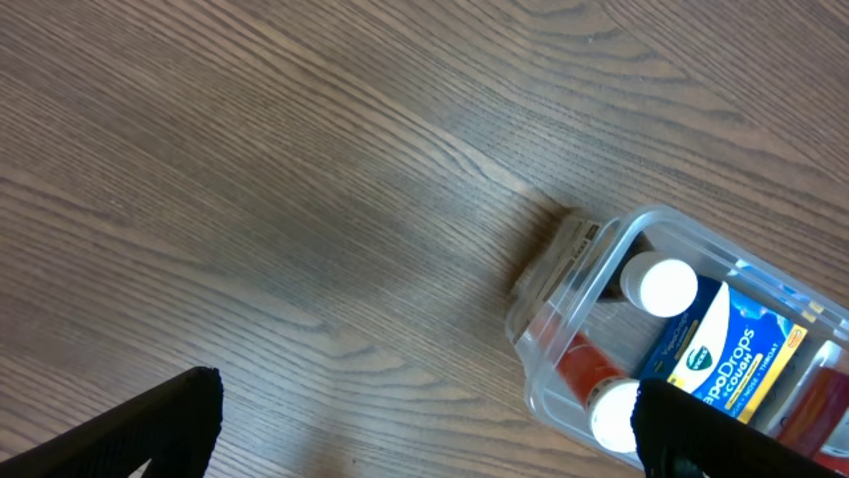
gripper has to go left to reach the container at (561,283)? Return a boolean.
false

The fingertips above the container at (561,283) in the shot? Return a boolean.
False.

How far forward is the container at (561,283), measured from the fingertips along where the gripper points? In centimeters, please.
Approximately 14.2 centimeters.

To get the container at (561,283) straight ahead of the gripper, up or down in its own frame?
Down.

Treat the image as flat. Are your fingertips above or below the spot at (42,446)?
Above.

